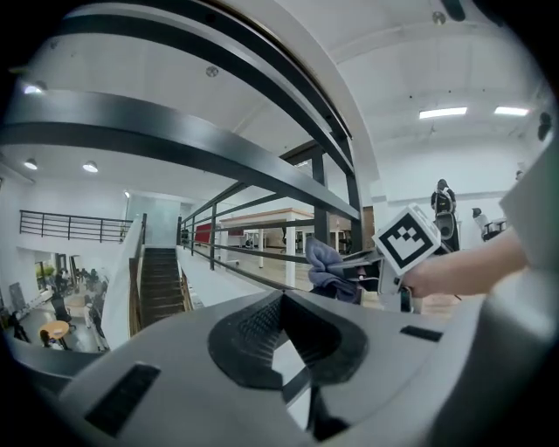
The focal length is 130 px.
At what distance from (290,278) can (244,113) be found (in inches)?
154.29

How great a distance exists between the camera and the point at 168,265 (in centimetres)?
365.3

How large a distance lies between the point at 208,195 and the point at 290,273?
618.1 centimetres

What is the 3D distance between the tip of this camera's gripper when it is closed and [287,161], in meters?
0.79

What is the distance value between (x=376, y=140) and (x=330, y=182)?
210.1cm

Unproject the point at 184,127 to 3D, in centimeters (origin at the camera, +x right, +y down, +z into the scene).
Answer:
(-14.0, -14.1, 13.7)

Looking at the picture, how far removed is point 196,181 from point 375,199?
7.06m

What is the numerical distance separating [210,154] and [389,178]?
15.250 feet

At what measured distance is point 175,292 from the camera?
120.50 inches

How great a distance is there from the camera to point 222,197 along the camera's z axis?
1445 mm

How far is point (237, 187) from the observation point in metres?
1.18

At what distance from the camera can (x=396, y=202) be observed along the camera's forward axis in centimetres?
314.4

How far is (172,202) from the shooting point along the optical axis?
590.0 cm

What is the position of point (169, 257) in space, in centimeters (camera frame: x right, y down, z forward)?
(-424.2, 118.0, 396.6)

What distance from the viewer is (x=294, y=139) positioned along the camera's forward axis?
11.866 ft

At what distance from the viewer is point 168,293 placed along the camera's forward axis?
2883 millimetres

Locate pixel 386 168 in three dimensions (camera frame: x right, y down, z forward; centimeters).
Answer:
(313.9, -172.0, 321.4)

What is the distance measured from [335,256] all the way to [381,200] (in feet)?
13.96

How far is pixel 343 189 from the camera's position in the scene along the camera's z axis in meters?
4.25
